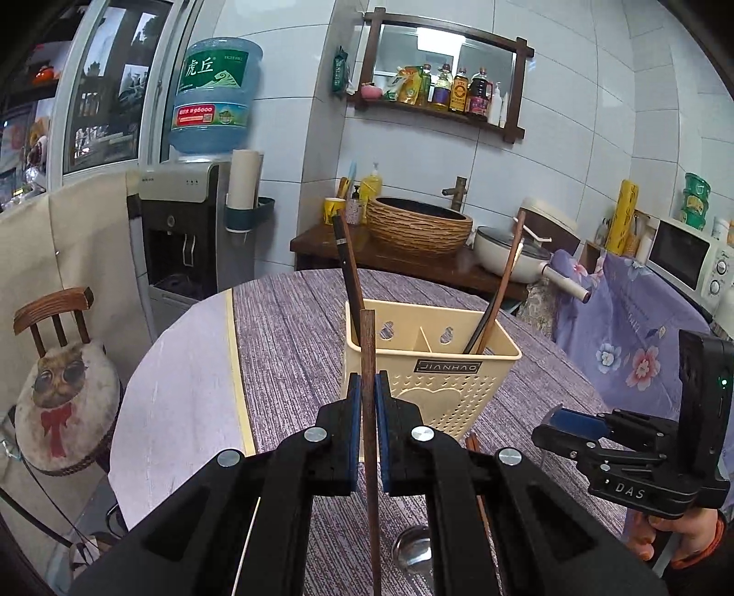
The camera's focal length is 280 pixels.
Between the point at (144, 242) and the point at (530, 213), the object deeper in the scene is the point at (530, 213).
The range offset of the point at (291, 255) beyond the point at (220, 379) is 63.6 cm.
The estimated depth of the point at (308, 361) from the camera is 38.0 cm.
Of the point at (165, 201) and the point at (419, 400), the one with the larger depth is the point at (165, 201).
